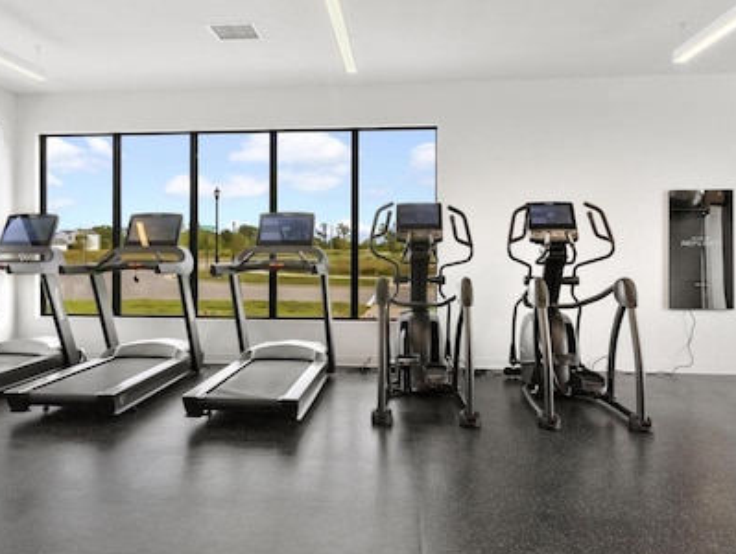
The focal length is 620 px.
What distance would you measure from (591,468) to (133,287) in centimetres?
626

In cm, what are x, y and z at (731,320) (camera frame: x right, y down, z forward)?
(391, 45, 712)

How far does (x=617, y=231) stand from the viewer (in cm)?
720

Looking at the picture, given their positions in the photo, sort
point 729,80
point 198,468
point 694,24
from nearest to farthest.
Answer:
point 198,468 → point 694,24 → point 729,80

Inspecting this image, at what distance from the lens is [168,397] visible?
18.7ft

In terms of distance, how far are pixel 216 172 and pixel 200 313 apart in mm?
1758

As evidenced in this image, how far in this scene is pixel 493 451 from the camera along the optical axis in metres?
4.32

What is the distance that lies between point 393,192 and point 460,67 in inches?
62.8

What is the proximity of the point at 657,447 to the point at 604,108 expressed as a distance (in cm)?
411

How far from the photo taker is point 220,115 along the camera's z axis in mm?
7337

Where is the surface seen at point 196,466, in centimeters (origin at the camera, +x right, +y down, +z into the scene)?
(-108, 117, 383)

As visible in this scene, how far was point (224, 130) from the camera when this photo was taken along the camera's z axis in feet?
24.1

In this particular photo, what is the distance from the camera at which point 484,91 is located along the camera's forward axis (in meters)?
7.21

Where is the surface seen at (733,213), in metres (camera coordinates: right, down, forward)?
(3.94, -0.71, 7.09)

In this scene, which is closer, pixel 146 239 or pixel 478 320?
pixel 146 239

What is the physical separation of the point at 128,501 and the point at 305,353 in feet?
10.3

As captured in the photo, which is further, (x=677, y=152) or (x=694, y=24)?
(x=677, y=152)

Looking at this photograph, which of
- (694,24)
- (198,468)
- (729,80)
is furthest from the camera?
(729,80)

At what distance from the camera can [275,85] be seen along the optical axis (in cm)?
721

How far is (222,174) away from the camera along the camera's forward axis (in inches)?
295

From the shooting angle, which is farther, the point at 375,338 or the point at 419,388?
the point at 375,338

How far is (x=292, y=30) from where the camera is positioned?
5.32m

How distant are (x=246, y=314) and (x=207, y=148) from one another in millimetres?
2104
